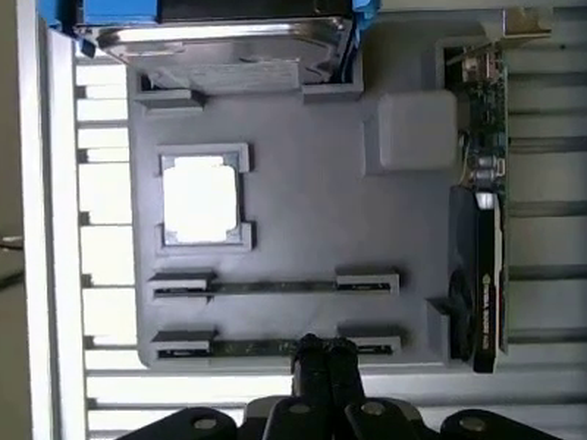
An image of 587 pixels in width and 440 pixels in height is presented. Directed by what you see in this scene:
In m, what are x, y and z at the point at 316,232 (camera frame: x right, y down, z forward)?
(0.014, 0.007, 0.348)

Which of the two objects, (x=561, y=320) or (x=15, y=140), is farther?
(x=15, y=140)

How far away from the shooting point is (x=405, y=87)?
0.34 m

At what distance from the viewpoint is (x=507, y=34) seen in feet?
0.74

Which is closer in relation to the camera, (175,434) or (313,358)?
(175,434)

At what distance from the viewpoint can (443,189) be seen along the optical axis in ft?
1.13

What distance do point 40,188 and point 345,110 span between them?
0.20m

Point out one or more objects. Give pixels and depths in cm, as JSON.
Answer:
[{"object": "ram", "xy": [275, 285], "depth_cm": 34.8}, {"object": "grey holder", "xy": [311, 195], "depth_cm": 34.7}]

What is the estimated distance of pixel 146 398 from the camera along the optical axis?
0.37 meters

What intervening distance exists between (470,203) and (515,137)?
0.10 m

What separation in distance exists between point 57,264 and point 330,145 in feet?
0.62

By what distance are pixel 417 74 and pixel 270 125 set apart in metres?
0.09

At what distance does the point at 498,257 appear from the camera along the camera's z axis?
0.28 meters

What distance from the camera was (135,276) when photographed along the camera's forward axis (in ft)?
1.17

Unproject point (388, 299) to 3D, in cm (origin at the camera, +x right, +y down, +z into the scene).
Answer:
(5.6, 4.7, 34.7)

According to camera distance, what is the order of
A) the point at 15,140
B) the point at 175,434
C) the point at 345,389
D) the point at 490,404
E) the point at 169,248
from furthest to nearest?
the point at 15,140 > the point at 490,404 > the point at 169,248 > the point at 345,389 > the point at 175,434

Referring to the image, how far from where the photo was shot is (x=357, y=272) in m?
0.35

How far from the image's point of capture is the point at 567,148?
353mm
